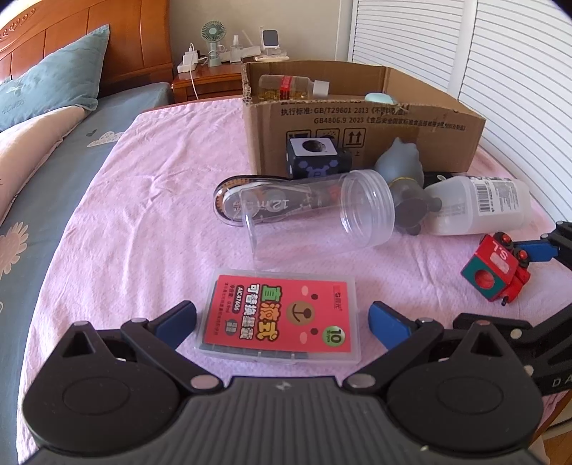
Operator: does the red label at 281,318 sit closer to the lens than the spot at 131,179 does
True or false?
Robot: True
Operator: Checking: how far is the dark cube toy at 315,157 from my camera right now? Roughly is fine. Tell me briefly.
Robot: Measured from the camera, the dark cube toy at 315,157 is 18 cm away.
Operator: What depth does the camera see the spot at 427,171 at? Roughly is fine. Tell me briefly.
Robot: In camera coordinates, the spot at 427,171 has a depth of 24 cm.
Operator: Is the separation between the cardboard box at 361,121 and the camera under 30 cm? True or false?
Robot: True
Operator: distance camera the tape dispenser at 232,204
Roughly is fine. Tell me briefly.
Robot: The tape dispenser at 232,204 appears at a camera distance of 18 cm.
